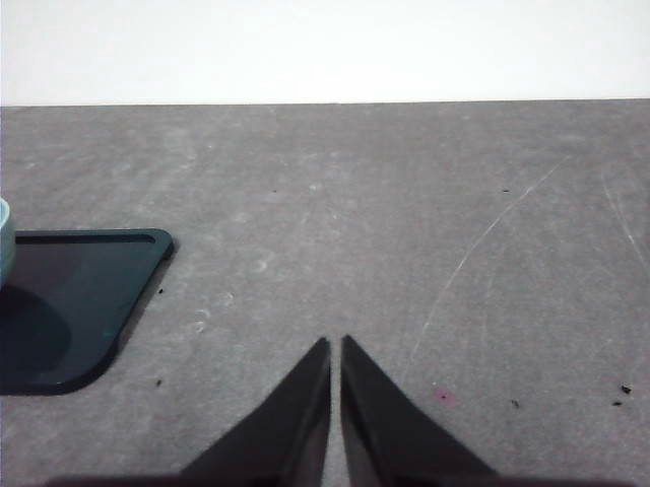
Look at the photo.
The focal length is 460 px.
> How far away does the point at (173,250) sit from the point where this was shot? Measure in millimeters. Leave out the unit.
370
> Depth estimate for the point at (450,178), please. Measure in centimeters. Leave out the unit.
46.4
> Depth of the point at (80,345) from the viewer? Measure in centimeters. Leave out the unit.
28.0
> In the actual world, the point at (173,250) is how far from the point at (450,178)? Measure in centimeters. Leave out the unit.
27.5
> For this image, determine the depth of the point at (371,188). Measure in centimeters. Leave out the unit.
45.0
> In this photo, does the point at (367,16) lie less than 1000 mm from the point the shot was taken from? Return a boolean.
True
